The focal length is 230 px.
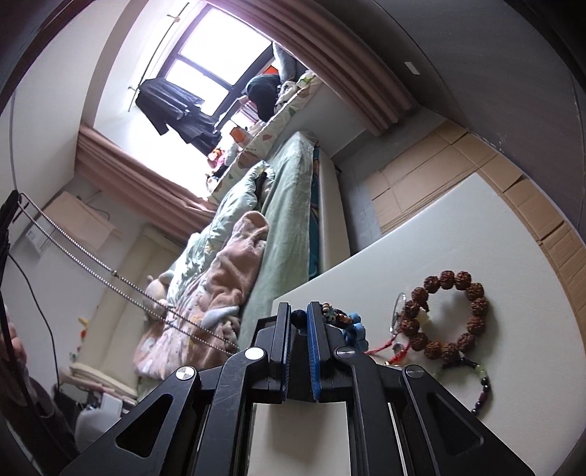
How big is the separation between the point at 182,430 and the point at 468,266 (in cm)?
26.1

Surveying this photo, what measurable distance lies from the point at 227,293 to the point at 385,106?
1.463 m

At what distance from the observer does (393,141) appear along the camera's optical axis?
1.275 m

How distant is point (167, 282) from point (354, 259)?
1.599 m

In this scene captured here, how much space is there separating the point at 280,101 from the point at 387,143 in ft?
2.944

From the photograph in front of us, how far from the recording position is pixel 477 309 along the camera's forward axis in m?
0.148

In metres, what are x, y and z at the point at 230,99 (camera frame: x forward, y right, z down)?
(2.138, -0.782, -1.796)

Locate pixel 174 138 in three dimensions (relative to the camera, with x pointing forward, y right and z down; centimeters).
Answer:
(212.9, -143.4, -133.0)

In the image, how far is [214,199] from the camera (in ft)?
6.691

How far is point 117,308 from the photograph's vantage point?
5.480 ft

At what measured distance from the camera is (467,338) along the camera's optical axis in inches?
5.64

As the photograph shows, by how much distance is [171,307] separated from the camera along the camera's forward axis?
1.311 metres

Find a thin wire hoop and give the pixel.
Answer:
(395, 315)

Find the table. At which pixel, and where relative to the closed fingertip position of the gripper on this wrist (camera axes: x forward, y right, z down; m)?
(476, 227), offset (0.067, 0.204, -0.064)

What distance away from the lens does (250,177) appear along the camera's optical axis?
1.015m

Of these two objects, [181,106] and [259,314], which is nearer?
[259,314]

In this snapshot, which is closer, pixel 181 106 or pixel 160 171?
pixel 181 106

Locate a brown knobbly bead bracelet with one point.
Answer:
[476,293]

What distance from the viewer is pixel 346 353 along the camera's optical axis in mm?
77

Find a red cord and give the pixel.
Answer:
[395,357]

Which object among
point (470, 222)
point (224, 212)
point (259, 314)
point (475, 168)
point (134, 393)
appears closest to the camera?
point (470, 222)
